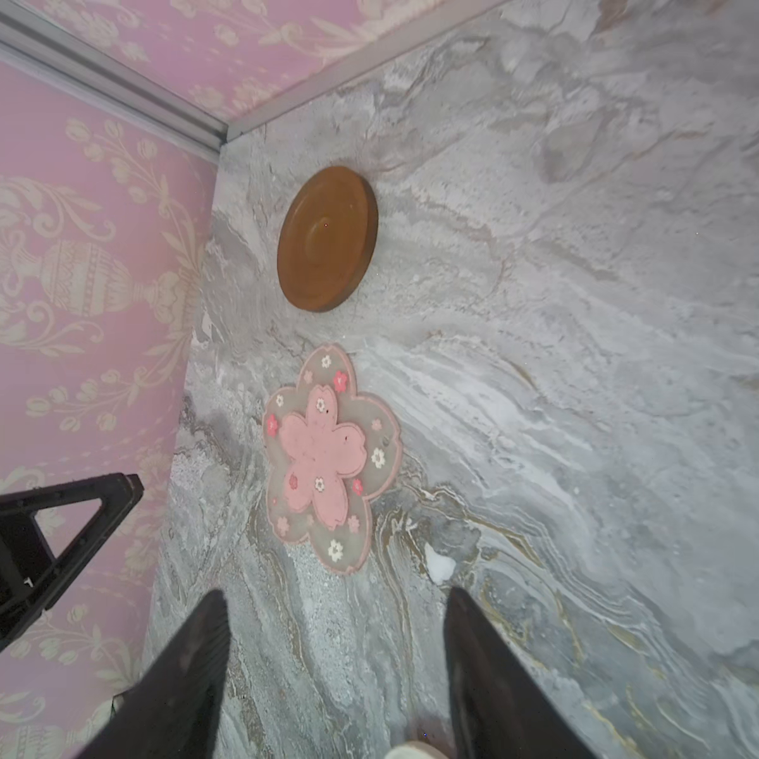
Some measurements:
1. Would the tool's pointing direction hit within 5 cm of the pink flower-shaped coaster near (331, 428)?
No
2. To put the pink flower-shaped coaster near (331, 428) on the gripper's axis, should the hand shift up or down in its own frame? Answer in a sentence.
For pointing at the pink flower-shaped coaster near (331, 428), the required vertical shift in gripper coordinates is down.
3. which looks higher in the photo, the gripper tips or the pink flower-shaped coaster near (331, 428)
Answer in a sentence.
The pink flower-shaped coaster near (331, 428) is higher in the photo.
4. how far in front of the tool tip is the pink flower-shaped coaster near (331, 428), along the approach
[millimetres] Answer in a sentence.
Ignoring sideways offset, the pink flower-shaped coaster near (331, 428) is ahead of the fingertips along the gripper's pointing direction by 208 mm.
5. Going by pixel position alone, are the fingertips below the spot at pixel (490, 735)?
No.
